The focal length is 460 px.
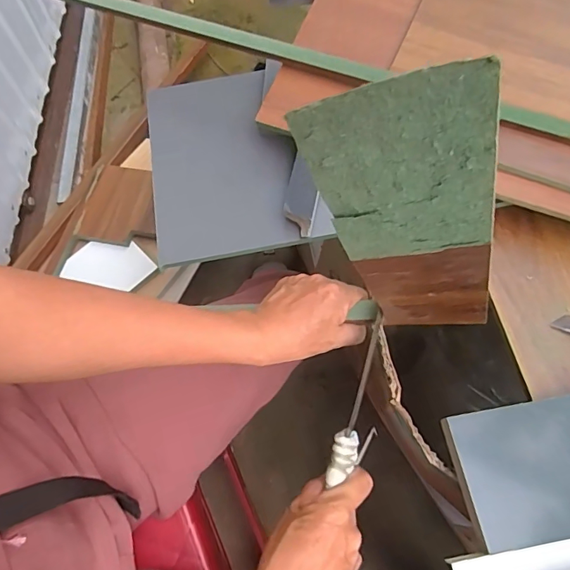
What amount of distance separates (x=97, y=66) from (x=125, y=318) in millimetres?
1176

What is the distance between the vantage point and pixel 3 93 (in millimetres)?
998

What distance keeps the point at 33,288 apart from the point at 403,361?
801 millimetres

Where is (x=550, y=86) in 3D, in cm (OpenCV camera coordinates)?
(25.9, -19.3, 44.7)

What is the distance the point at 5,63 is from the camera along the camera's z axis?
102.2 cm

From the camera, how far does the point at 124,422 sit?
1.259ft

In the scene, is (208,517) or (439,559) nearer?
(208,517)

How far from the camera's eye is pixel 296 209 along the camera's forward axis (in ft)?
1.428

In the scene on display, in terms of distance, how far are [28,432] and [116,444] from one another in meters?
0.066

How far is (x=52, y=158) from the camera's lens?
111.1cm

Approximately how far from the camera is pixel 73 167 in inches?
44.84

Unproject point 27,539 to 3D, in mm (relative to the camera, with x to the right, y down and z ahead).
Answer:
(-152, 151, 271)

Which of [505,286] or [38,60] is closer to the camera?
[505,286]

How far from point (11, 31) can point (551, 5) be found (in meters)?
1.095

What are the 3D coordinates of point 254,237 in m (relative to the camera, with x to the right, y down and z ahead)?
(-0.030, -0.047, 0.451)

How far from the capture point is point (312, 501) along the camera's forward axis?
1.182 feet

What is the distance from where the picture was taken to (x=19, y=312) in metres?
0.266

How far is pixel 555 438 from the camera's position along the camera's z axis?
13.96 inches

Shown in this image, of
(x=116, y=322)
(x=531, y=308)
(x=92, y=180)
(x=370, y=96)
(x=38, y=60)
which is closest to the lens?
(x=370, y=96)

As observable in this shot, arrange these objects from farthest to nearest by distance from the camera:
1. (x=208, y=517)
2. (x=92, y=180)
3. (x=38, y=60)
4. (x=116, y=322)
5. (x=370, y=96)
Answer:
(x=38, y=60)
(x=92, y=180)
(x=208, y=517)
(x=116, y=322)
(x=370, y=96)

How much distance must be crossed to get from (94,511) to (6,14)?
113.6cm

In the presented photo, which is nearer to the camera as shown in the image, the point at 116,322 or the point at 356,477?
the point at 116,322

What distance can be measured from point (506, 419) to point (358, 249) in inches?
8.17
